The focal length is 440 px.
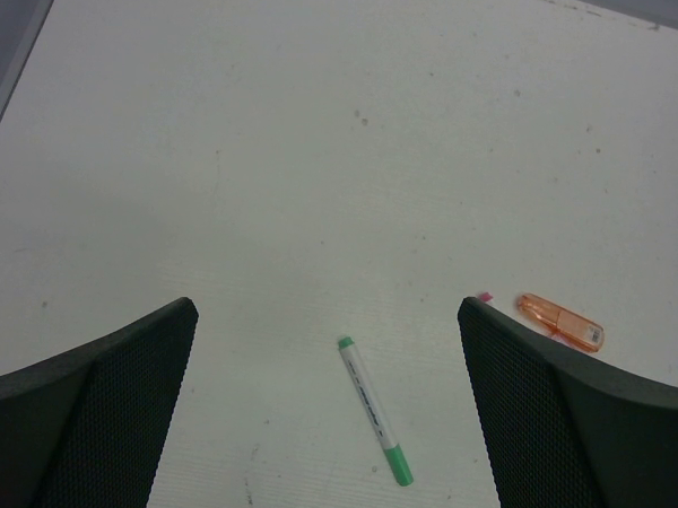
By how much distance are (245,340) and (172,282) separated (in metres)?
0.075

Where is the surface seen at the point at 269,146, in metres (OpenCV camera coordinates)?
(-0.063, -0.099, 0.404)

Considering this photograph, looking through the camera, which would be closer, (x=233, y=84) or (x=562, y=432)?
(x=562, y=432)

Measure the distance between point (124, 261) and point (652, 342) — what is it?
487 mm

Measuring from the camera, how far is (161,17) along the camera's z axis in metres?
0.422

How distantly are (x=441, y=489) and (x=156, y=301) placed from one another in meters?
0.272

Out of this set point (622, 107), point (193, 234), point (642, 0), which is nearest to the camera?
point (193, 234)

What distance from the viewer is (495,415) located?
0.116 m

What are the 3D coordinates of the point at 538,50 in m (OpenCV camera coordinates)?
(0.228, -0.233, 0.496)

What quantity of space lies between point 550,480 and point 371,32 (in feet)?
1.535

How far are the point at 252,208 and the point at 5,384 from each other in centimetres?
31.1

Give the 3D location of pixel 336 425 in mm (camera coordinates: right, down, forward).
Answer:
(-2, 136, 348)

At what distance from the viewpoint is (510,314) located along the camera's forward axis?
40.0 cm

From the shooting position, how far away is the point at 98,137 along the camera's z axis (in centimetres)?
37.9

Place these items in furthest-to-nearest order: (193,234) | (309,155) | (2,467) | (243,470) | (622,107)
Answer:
(622,107) > (309,155) > (193,234) > (243,470) > (2,467)

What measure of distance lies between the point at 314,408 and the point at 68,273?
22.0 cm

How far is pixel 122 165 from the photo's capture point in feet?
1.233

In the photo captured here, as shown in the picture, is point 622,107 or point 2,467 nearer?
point 2,467

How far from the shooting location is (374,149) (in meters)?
0.423

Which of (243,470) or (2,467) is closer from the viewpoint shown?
(2,467)

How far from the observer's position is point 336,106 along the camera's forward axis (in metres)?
0.428

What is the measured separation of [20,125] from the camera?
14.57 inches

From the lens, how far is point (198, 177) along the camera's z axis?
384 millimetres
